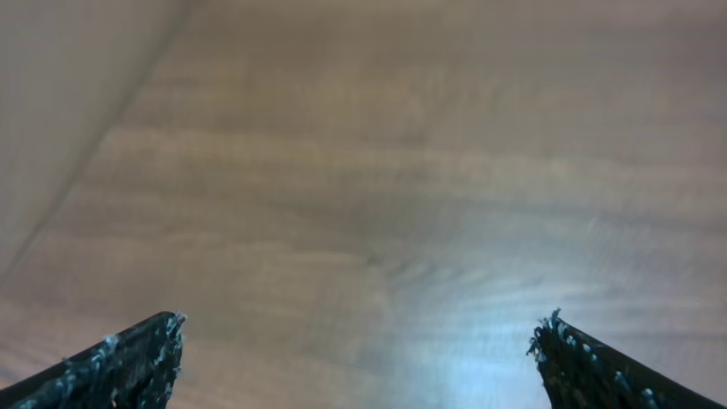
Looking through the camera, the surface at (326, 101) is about 56.3 centimetres away.
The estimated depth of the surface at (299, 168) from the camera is 50.3 centimetres.
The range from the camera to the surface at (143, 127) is 58.1 centimetres.
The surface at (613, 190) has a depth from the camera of 43.4 centimetres.
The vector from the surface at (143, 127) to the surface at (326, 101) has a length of 29.5 centimetres.
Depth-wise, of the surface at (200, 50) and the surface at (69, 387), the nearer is the surface at (69, 387).
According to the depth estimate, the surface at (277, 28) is 67.5 centimetres from the camera.
